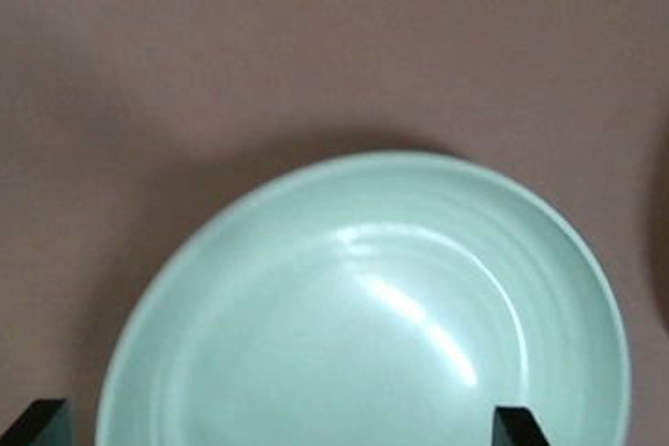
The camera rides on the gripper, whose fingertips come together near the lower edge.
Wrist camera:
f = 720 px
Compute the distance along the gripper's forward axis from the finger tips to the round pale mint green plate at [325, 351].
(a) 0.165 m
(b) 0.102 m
(b) 0.102 m

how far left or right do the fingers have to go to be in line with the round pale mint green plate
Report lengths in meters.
0.009 m right

